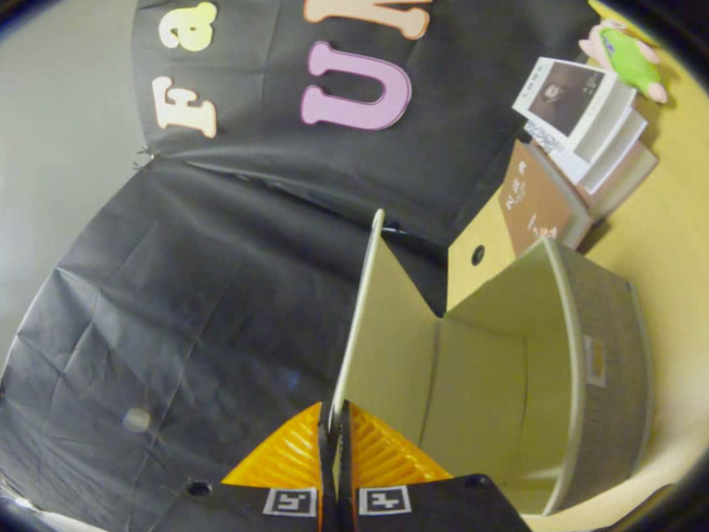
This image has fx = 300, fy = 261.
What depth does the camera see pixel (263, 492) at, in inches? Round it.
2 in
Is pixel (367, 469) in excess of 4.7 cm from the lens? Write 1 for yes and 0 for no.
1
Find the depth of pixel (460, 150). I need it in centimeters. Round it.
77 cm
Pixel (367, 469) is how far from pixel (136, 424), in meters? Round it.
0.77 m
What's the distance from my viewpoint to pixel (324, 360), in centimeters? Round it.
74 cm
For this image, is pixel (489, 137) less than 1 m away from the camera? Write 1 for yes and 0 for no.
1
